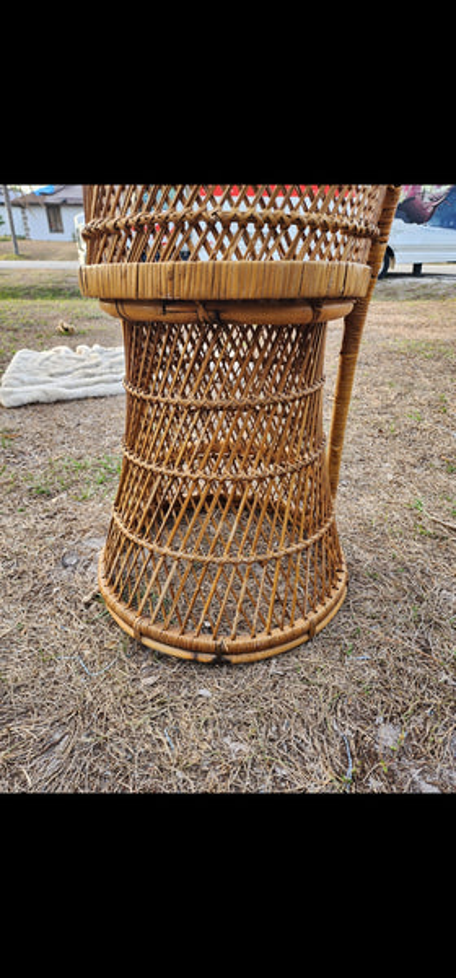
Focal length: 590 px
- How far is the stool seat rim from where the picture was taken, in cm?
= 85.1
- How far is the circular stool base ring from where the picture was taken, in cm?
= 108.9
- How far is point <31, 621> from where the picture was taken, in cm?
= 121.1
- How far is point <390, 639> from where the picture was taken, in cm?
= 118.1
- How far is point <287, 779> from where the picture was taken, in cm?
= 92.3
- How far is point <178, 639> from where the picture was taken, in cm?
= 110.0
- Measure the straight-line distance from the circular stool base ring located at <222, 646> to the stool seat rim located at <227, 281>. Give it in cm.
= 63.2
